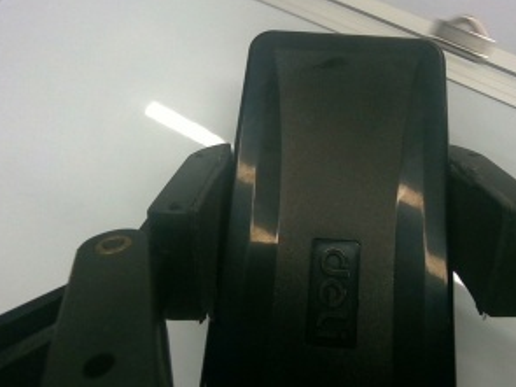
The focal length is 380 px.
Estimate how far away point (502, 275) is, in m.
0.07
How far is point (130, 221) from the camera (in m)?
0.12
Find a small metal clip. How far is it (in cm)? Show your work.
Location: (462, 35)
Edges: (437, 22), (491, 49)
Span in the image = sqrt((491 - 437)^2 + (49 - 22)^2) = 60 px
Physical span: about 1.9 cm
Distance from the camera = focal length * physical span / span in the image = 380 * 1.9 / 60 = 12.0 cm
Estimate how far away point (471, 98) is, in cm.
12.2
